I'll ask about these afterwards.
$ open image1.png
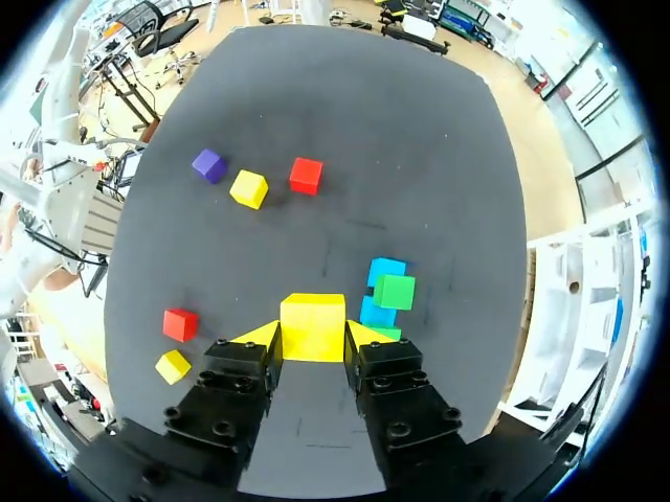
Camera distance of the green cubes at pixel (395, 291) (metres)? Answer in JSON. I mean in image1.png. {"value_m": 0.181}
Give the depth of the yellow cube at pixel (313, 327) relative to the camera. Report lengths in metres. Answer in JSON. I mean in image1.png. {"value_m": 0.099}
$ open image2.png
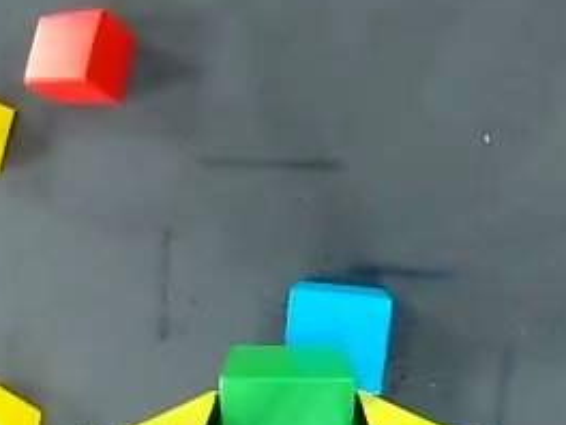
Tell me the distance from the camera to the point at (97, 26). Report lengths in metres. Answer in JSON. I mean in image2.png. {"value_m": 0.145}
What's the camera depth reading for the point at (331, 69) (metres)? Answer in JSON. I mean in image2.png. {"value_m": 0.162}
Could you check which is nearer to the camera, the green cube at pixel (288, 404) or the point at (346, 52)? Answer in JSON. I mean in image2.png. {"value": "green cube at pixel (288, 404)"}
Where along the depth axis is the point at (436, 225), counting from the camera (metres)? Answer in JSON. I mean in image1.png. {"value_m": 0.255}
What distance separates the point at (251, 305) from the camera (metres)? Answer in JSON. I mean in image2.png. {"value_m": 0.161}
